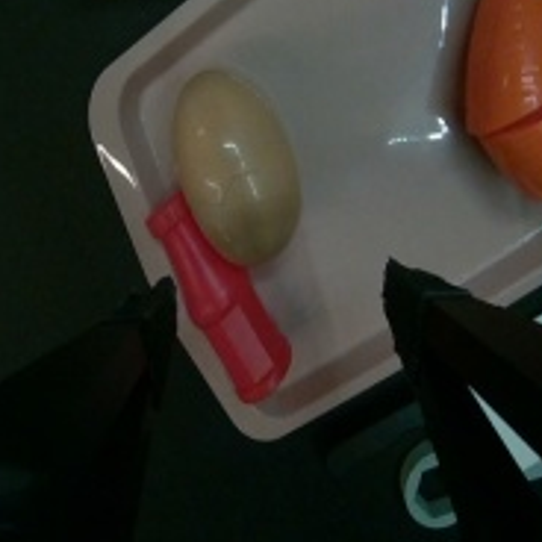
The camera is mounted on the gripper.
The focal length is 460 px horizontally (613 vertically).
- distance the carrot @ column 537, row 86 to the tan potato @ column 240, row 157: 11.1 cm.
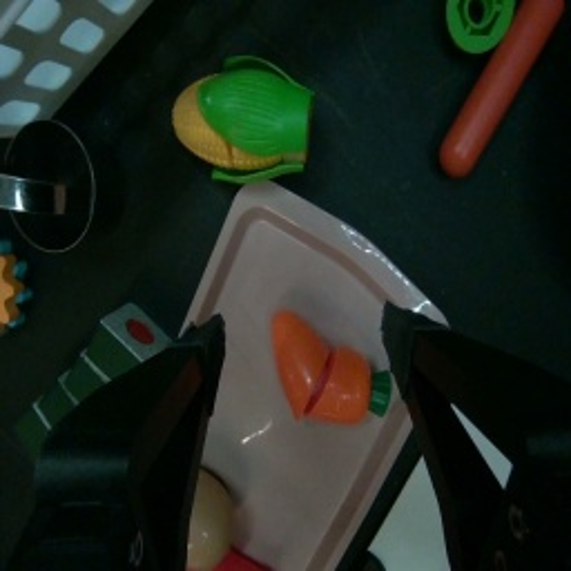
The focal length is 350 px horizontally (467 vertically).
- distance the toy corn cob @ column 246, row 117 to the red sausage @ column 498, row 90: 14.4 cm.
